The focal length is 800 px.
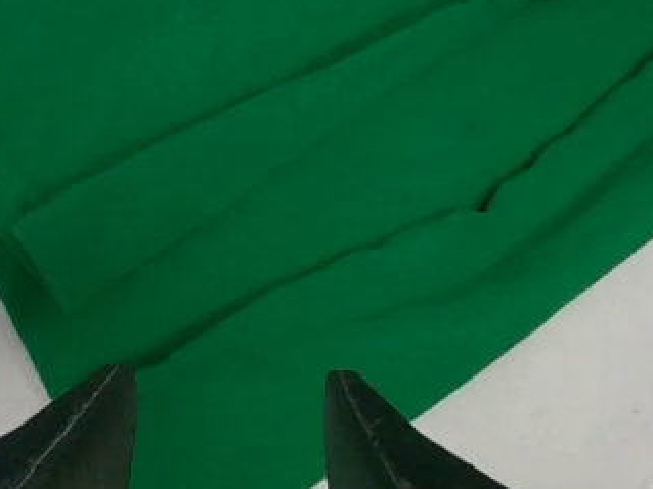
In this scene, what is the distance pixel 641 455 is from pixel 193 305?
23.2cm

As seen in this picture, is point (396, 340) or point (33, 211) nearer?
point (33, 211)

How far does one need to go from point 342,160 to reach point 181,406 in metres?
0.111

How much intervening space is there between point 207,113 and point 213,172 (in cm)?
2.1

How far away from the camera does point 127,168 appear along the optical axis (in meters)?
0.275

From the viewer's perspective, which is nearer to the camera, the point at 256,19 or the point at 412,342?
the point at 256,19

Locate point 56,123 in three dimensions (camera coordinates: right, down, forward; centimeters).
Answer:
(-9.1, -4.1, 26.6)

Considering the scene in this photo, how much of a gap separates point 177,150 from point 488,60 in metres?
0.137

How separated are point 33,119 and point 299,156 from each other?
3.83 inches

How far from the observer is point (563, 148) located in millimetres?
349

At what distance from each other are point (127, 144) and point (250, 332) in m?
0.081

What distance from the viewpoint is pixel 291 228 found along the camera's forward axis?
303 millimetres

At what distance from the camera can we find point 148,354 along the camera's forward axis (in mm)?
282

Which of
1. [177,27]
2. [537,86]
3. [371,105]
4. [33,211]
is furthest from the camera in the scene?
[537,86]

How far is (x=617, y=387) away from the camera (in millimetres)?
375

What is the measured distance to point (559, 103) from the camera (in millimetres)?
352

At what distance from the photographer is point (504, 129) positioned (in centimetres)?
34.1

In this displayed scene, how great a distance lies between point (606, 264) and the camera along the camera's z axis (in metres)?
0.361

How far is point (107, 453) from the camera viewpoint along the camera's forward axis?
0.418ft

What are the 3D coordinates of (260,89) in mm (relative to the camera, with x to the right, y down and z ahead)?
(-25, -57, 299)

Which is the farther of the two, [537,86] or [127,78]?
[537,86]

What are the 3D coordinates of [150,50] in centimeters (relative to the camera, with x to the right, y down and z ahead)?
(-6.2, -6.8, 28.0)

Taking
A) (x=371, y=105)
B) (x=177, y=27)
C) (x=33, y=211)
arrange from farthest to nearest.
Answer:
(x=371, y=105) > (x=177, y=27) > (x=33, y=211)
